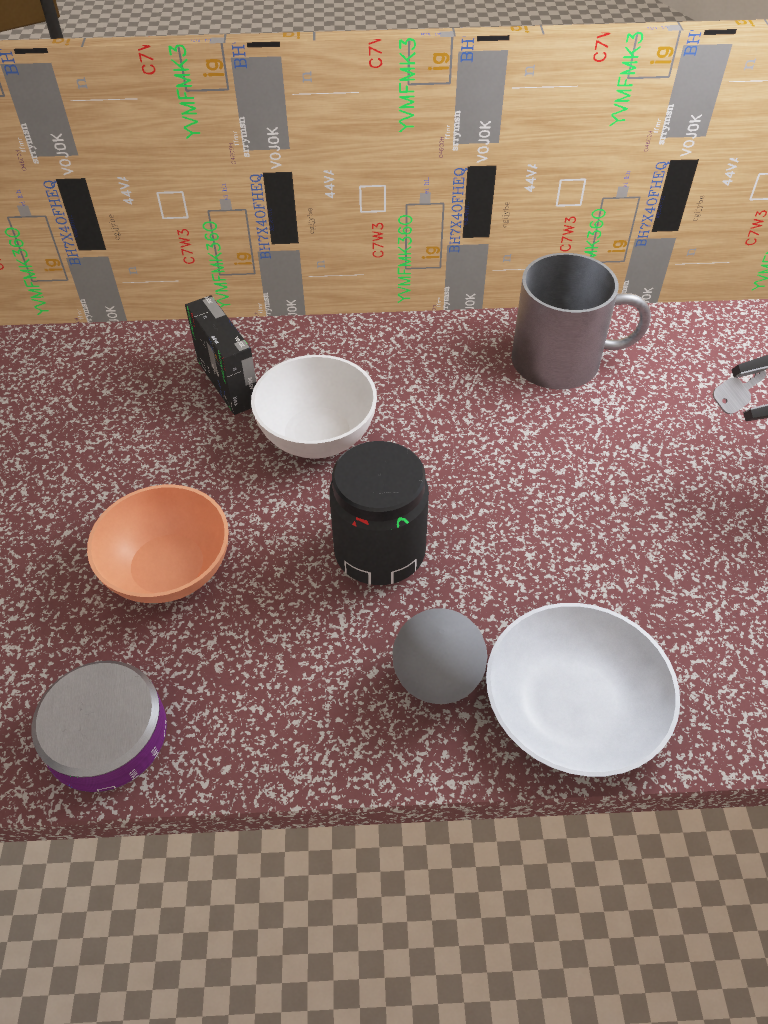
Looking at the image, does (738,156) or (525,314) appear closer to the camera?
(525,314)

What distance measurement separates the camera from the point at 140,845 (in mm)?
1454

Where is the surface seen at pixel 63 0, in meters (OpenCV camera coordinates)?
(-1.235, -1.971, 3.444)

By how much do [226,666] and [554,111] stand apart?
71.4cm

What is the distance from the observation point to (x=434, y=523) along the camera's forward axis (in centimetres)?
74.5

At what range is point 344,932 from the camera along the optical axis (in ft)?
4.50

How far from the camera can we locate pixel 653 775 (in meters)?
0.61

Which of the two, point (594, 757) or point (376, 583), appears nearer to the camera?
point (594, 757)

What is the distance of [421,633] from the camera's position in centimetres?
60.7

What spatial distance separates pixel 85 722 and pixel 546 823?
3.471ft

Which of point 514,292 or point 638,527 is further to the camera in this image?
point 514,292

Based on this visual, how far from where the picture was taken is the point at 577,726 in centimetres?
62.8

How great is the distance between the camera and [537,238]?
1116 millimetres

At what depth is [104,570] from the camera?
691mm

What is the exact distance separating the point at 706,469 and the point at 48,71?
77.2 cm

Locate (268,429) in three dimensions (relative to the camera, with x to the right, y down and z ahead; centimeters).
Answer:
(-9.7, -6.9, 74.9)

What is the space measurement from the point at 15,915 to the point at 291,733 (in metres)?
1.03
